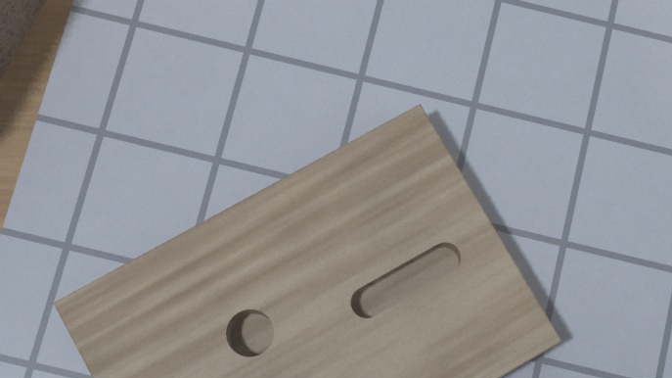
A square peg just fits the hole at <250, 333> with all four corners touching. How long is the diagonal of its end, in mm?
15
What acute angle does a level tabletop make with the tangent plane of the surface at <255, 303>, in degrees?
0
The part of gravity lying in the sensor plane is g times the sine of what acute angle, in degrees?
13
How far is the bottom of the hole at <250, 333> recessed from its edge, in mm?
12
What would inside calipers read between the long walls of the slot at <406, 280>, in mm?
10
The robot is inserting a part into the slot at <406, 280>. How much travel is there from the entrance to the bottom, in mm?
9
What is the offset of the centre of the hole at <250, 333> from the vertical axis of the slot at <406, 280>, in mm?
53
